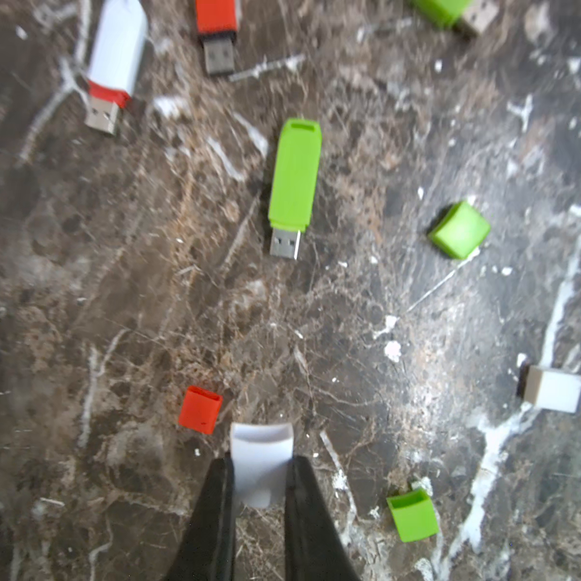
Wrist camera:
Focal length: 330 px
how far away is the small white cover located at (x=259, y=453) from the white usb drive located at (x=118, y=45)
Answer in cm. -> 16.5 centimetres
